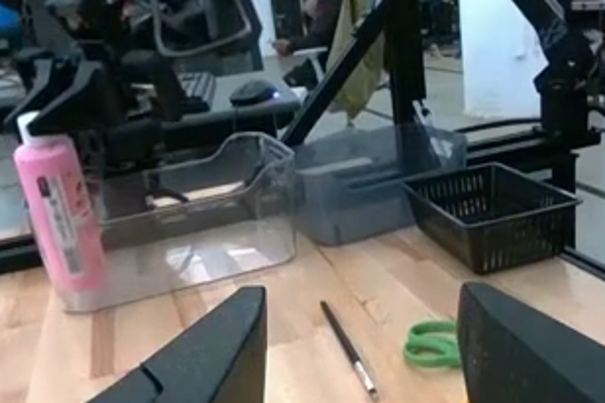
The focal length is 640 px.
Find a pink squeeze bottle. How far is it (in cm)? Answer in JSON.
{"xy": [50, 172], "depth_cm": 52.6}
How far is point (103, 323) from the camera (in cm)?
55.5
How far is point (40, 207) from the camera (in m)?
0.542
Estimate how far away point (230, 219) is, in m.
0.614
